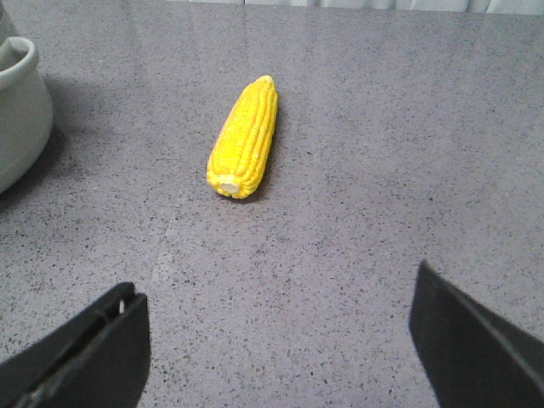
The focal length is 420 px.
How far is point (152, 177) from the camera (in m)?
0.410
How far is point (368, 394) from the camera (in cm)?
27.4
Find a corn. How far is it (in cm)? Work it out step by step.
Position in the image: (239, 156)
Edge pixels: (222, 129), (271, 141)
Size in pixels = sqrt((271 - 222)^2 + (141 - 129)^2) = 50 px
Real size ≈ 4.7 cm
Depth = focal length * real size / size in pixels = 420 * 4.7 / 50 = 39.5 cm
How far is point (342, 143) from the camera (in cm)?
44.8
